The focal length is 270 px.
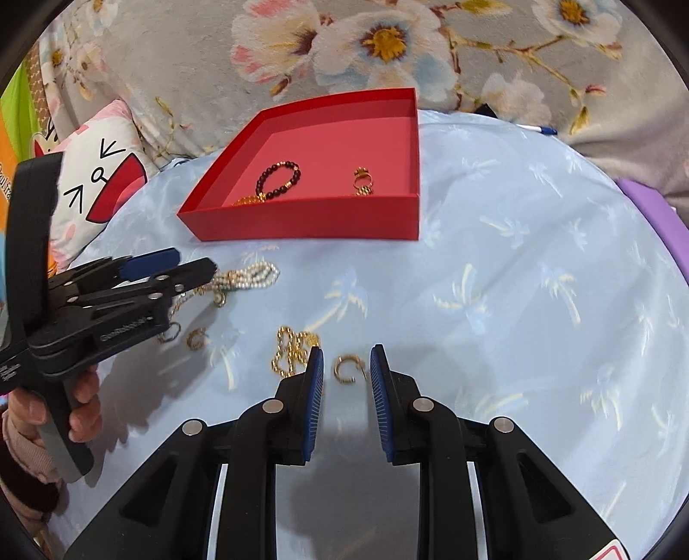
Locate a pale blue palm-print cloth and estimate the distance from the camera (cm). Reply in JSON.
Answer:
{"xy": [495, 258], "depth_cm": 18.5}

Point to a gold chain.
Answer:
(293, 351)

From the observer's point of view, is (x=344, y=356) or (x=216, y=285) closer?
(x=344, y=356)

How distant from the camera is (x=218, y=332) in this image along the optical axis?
186 millimetres

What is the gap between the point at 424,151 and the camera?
279mm

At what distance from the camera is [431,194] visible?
0.239 m

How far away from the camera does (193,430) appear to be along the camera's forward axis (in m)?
0.062

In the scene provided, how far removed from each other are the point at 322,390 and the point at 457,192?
21.5 cm

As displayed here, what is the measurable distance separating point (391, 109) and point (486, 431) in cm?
38.9

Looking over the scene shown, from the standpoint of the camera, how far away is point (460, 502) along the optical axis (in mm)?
40

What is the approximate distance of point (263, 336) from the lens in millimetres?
177

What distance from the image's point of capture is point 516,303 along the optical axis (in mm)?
157

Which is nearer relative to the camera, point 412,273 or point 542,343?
point 542,343

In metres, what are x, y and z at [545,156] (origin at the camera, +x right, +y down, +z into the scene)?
(0.255, -0.170, 0.237)

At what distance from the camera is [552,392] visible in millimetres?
114

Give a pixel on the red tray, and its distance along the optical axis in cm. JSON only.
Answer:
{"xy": [301, 220], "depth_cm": 21.3}

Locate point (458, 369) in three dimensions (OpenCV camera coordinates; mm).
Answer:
(65, 46, 139)

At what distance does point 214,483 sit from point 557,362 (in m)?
0.187

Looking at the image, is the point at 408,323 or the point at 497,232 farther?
the point at 497,232

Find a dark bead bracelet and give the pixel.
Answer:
(279, 179)

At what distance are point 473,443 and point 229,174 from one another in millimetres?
366

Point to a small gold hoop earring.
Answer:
[345,368]
